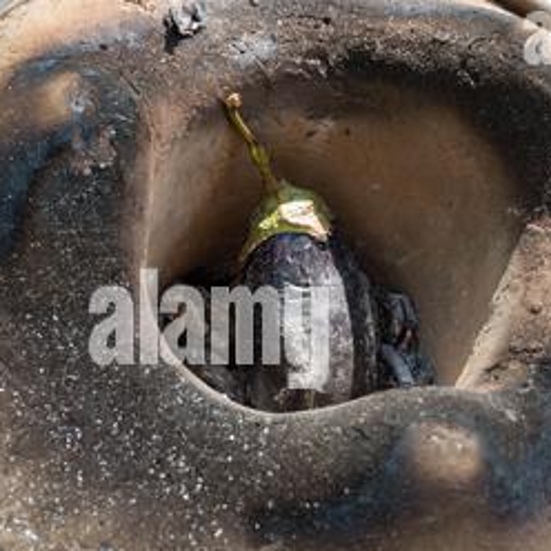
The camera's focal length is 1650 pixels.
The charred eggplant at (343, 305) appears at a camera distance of 884 mm.
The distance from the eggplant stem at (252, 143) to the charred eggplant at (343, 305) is 100 mm.
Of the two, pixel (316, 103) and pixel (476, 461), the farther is pixel (316, 103).
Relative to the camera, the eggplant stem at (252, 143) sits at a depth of 861 mm.
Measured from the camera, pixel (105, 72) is 812 mm away.
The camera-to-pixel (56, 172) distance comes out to 786 mm.
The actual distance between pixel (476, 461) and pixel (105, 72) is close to 265 mm.
